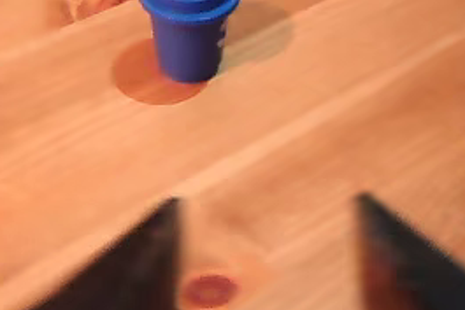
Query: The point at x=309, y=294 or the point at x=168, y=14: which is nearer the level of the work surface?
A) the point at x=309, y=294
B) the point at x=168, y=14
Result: A) the point at x=309, y=294
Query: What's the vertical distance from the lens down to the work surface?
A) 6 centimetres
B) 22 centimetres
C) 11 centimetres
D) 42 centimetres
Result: B) 22 centimetres
